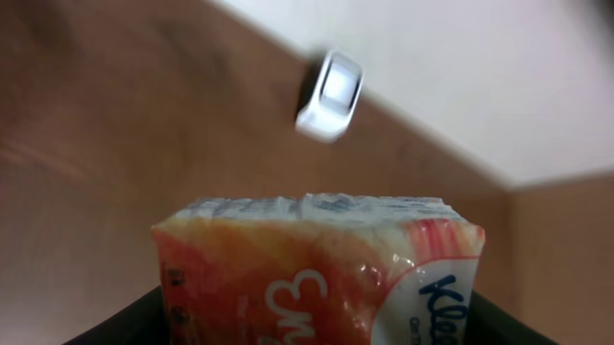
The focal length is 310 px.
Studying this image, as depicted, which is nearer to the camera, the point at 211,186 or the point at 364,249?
the point at 364,249

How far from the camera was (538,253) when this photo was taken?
90.5cm

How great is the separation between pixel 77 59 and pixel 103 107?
0.221ft

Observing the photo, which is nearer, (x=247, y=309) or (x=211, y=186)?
(x=247, y=309)

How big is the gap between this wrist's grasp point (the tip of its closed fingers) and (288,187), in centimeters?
43.8

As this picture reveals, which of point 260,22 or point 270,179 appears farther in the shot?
point 260,22

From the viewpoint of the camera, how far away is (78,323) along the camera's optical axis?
0.345 metres

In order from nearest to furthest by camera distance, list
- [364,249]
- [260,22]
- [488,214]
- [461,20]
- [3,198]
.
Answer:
[364,249] → [3,198] → [461,20] → [260,22] → [488,214]

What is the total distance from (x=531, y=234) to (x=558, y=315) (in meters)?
0.224

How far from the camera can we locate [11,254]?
32.7 cm

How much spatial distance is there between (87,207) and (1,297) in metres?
0.113

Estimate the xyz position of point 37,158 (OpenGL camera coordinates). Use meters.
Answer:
(-0.312, 0.016, -0.354)

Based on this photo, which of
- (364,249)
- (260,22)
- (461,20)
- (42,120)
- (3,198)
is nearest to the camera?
(364,249)

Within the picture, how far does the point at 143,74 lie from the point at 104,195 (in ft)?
0.582

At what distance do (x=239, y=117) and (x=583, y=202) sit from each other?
3.146 feet

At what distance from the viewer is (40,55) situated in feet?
1.229

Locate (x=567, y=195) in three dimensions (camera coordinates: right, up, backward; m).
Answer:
(0.746, -0.064, -0.891)

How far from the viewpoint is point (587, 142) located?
0.724m

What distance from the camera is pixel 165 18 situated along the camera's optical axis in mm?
469

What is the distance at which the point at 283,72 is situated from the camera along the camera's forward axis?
1.883 ft

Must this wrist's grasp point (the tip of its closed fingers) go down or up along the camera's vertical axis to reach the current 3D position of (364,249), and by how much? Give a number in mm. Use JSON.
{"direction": "up", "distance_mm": 18}

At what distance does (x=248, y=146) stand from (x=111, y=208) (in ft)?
0.691

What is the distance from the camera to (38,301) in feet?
1.086

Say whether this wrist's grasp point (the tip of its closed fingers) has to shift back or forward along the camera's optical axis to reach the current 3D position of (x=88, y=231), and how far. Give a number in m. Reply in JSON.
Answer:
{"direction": "forward", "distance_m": 0.272}

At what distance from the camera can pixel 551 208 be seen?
914 millimetres

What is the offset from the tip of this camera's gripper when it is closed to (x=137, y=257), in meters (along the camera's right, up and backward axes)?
(-0.216, -0.073, -0.295)

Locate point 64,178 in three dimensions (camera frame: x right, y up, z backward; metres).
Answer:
(-0.289, -0.007, -0.364)
